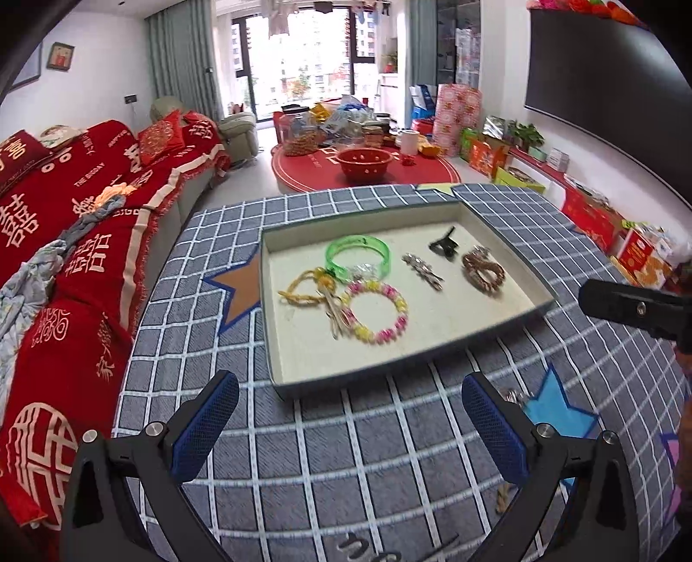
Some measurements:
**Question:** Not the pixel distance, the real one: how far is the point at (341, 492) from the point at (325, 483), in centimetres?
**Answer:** 1.3 cm

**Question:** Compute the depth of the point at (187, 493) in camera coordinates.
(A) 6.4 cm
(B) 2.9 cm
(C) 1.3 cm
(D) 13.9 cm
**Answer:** D

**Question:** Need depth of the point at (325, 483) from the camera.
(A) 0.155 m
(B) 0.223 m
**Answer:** A

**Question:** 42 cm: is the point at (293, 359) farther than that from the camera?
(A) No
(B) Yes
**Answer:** A

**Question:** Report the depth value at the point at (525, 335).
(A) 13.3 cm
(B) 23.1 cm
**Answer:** B

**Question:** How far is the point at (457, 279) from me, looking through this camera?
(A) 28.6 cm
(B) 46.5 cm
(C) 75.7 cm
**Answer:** A

